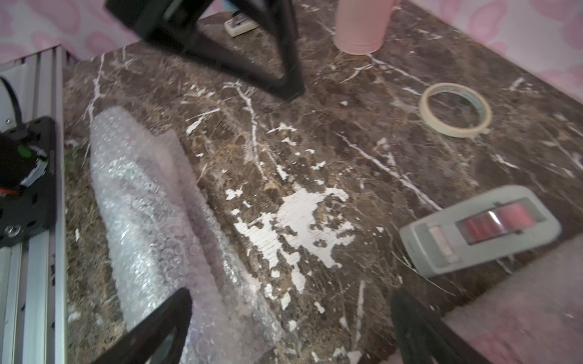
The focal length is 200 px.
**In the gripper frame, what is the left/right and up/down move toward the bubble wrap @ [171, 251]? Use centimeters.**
10.7 cm to the left, then 4.4 cm down

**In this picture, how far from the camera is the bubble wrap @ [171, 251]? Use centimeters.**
About 18.1 cm

